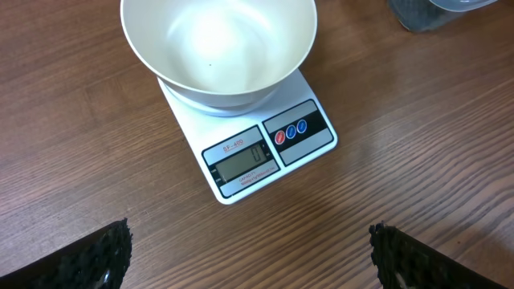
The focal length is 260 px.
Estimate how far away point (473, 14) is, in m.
0.40
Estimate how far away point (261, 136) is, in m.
0.28
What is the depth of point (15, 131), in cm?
27.3
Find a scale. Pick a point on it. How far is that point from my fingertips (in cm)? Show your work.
Where the fingertips would meet: at (255, 237), depth ~ 9.5 cm
Scale: at (254, 140), depth ~ 27.9 cm
Ahead = object depth - fingertip depth = 27.9 - 9.5 = 18.4 cm
Right of the fingertips ~ -0.3 cm
Down from the fingertips ~ -3.8 cm
Straight-line distance = sqrt(ahead**2 + right**2 + down**2) = sqrt(18.4**2 + (-0.3)**2 + (-3.8)**2) = 18.8 cm
